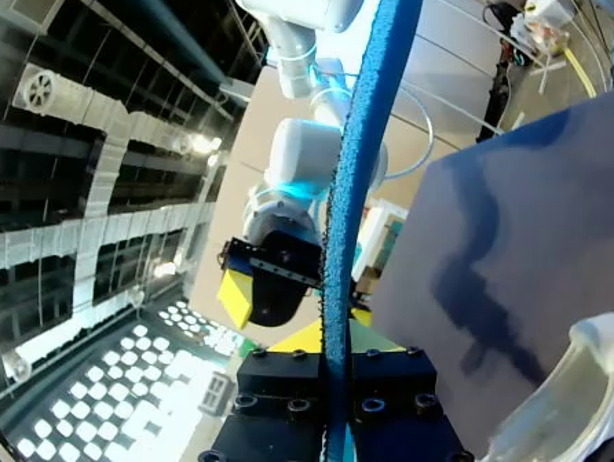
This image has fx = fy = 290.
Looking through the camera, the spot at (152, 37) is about 169.9 inches away.
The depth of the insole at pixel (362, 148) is 2.5 inches.
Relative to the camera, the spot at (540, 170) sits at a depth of 13.9 inches.
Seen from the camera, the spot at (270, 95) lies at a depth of 79.5 inches.
